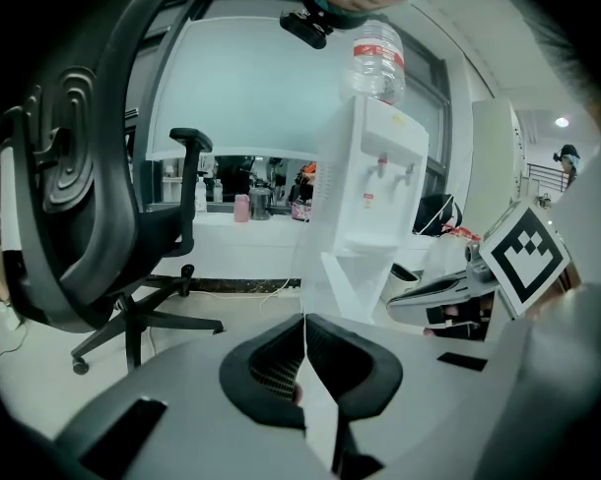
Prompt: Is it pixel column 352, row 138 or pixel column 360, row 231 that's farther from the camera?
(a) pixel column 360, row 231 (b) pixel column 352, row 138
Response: (a) pixel column 360, row 231

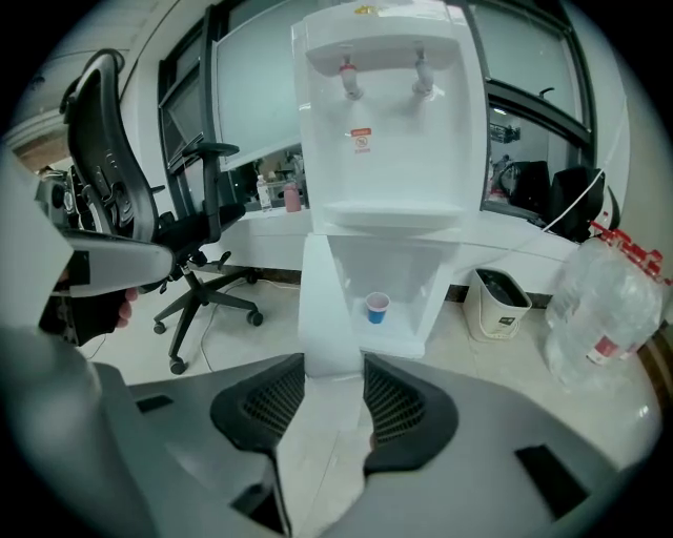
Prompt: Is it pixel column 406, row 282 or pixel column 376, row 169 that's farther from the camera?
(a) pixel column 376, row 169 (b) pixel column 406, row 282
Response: (b) pixel column 406, row 282

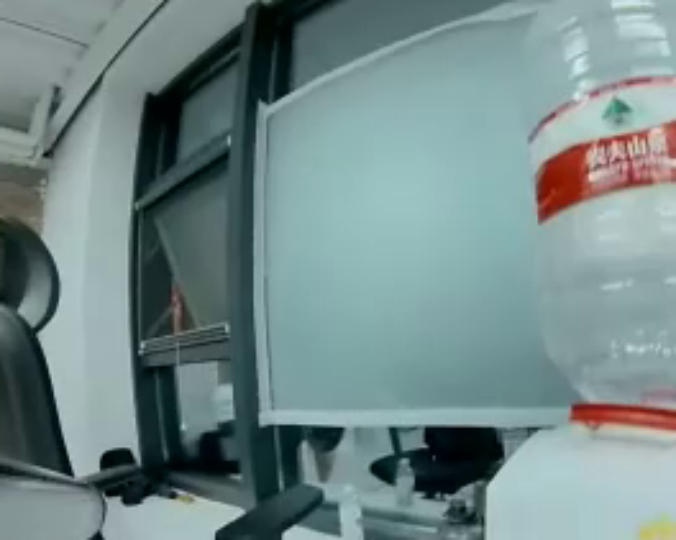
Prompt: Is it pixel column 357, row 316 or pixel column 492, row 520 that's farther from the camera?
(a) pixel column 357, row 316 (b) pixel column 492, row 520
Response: (a) pixel column 357, row 316

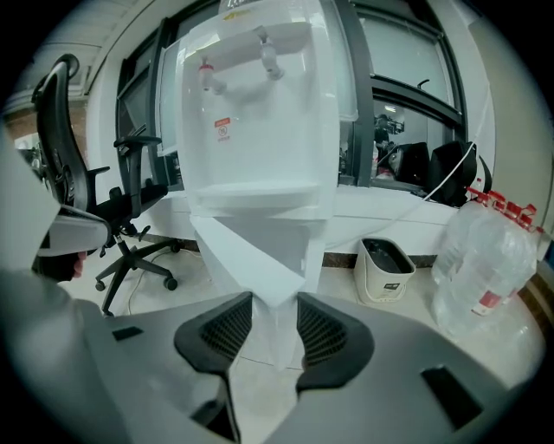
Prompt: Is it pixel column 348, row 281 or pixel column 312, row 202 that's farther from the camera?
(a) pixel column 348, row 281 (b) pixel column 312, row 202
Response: (a) pixel column 348, row 281

